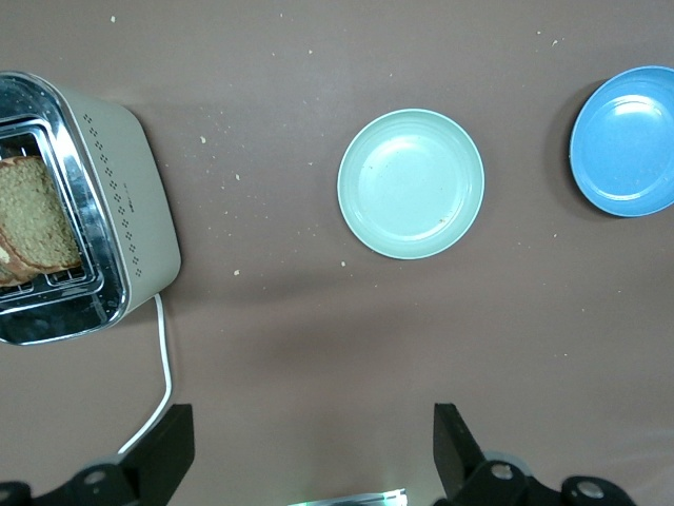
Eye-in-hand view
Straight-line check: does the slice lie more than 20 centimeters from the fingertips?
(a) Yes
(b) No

a

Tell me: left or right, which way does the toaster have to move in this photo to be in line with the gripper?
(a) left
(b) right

b

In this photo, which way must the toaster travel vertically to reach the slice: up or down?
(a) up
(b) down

b

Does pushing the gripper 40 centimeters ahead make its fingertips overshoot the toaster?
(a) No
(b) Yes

b

